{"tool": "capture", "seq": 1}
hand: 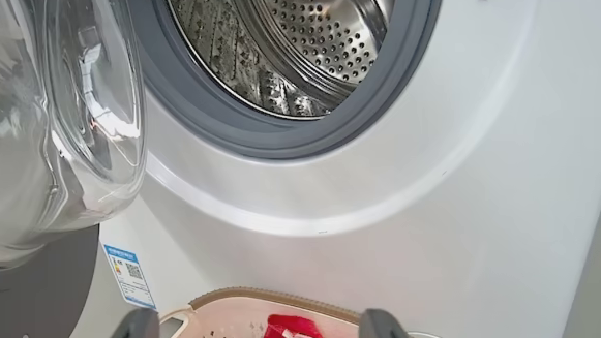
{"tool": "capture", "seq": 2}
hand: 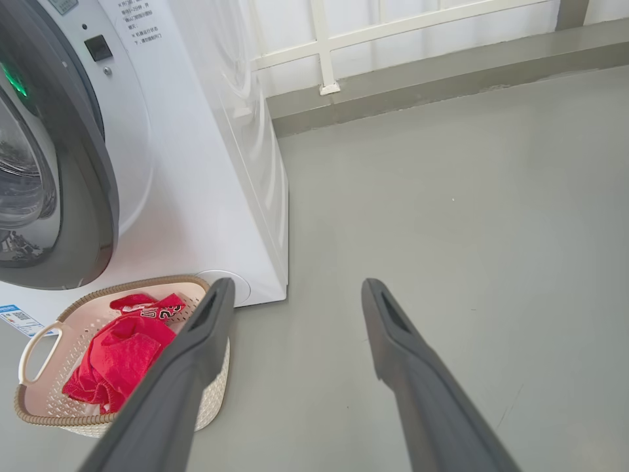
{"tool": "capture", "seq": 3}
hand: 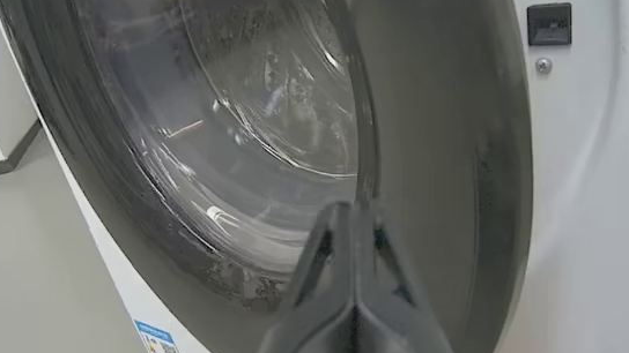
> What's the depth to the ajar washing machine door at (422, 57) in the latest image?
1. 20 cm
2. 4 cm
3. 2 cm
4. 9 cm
1. 20 cm
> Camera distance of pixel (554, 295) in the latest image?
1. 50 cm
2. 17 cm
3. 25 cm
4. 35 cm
4. 35 cm
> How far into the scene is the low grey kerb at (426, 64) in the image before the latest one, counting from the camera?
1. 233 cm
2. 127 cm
2. 127 cm
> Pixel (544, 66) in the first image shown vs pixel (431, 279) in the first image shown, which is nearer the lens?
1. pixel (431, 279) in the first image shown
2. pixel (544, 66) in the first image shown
2. pixel (544, 66) in the first image shown
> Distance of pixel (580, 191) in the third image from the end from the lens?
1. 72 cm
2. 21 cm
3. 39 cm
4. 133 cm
3. 39 cm
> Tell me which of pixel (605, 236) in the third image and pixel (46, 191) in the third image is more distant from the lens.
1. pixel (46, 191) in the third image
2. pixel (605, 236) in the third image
1. pixel (46, 191) in the third image
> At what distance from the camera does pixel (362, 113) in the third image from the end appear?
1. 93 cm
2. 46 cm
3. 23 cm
2. 46 cm
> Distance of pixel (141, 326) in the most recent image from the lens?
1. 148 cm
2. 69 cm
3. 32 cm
2. 69 cm
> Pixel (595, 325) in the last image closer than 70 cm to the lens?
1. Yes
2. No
1. Yes
